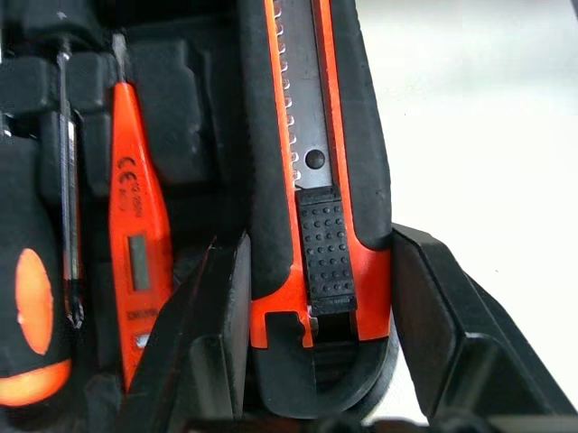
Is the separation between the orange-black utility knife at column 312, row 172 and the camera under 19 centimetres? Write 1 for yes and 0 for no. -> 1
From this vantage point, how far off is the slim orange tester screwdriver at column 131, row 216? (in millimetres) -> around 111 millimetres
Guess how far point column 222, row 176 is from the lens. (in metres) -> around 0.125 metres
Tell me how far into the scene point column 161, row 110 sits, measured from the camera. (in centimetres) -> around 11.7 centimetres
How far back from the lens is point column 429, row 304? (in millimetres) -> around 71 millimetres
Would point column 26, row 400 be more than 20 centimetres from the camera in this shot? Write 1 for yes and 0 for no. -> 0
